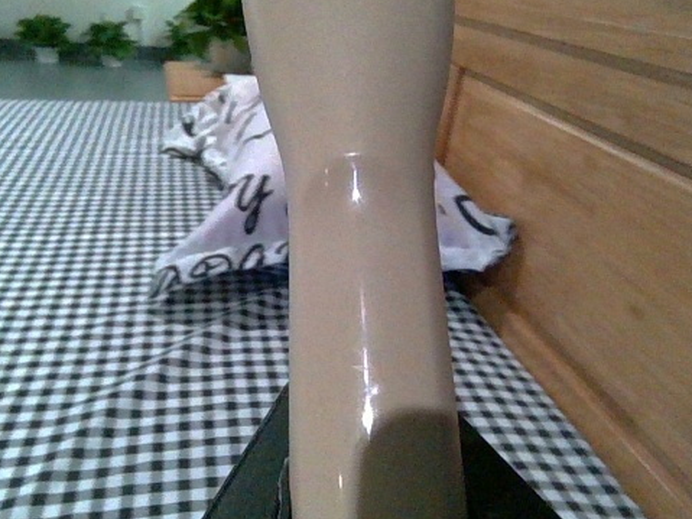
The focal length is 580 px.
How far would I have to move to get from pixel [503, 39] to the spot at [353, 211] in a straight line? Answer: Best guess: 69.9 centimetres.
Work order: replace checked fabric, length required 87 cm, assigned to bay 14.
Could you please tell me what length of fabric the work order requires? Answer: 87 cm
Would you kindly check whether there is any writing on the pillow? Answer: Yes, there is dark lettering on the pillow.
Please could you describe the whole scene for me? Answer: A tall, glossy beige object fills the centre of the view, with dark gripper parts at the bottom edge. Behind it, a pale pillow with dark lettering rests on a black-and-white checked cloth beside a wooden panel. Some leafy green potted plants can be seen in the background.
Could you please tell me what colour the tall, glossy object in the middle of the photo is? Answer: It is beige.
